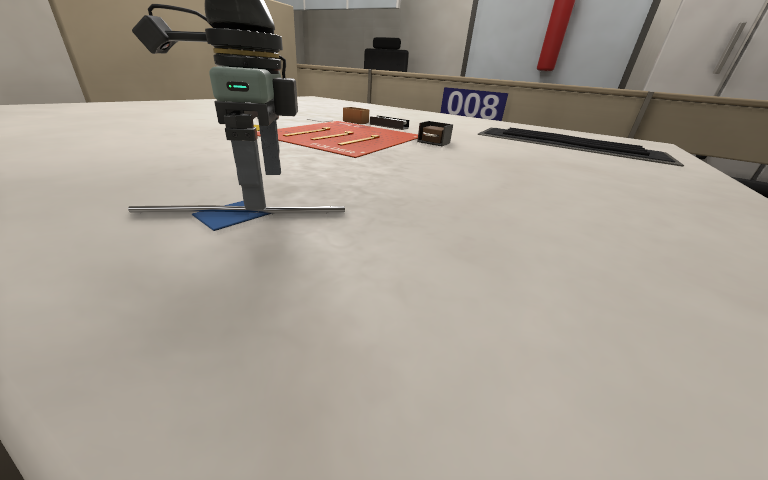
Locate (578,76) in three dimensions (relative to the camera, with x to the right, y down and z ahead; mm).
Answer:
(1404, -1180, 2171)

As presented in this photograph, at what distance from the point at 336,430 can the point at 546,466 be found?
0.113 m

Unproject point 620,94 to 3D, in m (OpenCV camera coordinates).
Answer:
(1.261, -0.776, 1.604)

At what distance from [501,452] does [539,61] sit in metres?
2.691

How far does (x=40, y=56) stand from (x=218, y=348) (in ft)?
10.231

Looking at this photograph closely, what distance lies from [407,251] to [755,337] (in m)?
0.311

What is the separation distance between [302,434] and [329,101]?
6.334ft

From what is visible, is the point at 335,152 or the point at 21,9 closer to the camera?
the point at 335,152

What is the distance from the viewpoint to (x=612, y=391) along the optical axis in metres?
0.201

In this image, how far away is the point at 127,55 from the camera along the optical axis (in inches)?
59.38

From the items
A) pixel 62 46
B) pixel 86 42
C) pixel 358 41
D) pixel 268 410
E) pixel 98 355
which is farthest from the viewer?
pixel 358 41

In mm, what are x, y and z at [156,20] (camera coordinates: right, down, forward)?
(-217, -209, 287)

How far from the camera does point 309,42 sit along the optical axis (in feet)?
12.373

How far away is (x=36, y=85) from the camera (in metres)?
2.035

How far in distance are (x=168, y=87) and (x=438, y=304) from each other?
2.122 metres

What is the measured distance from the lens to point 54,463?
14.5 cm

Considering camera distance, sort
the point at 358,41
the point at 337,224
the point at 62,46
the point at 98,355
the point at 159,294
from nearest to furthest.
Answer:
the point at 98,355 < the point at 159,294 < the point at 337,224 < the point at 62,46 < the point at 358,41

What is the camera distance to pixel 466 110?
2013 millimetres

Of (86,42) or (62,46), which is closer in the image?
(86,42)

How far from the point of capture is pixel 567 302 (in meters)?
0.281

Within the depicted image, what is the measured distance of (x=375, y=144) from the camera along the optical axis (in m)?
0.814

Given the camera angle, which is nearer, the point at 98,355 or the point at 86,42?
the point at 98,355

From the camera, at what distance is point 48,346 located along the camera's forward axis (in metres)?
0.200
